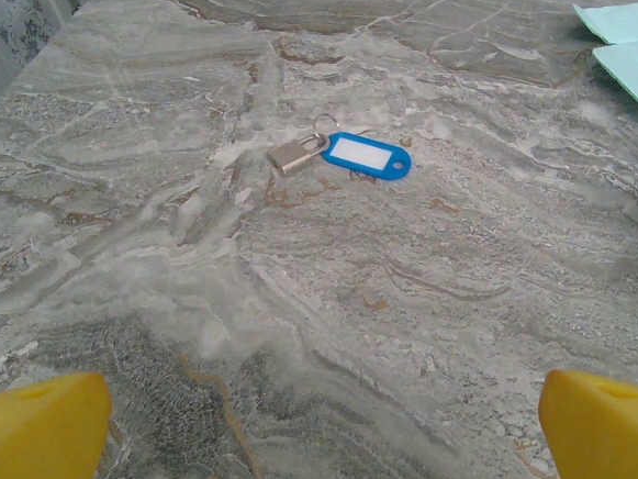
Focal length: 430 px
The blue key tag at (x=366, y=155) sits 9 inches from the camera.
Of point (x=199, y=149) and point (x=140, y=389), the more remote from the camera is point (x=199, y=149).
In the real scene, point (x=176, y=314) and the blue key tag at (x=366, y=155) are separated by 5 inches, point to point.
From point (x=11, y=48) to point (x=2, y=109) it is 4 inches.
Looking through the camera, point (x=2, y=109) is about 10 inches away.
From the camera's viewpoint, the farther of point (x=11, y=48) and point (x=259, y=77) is point (x=11, y=48).
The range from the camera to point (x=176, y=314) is 7 inches.
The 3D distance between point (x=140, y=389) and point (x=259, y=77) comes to 8 inches.
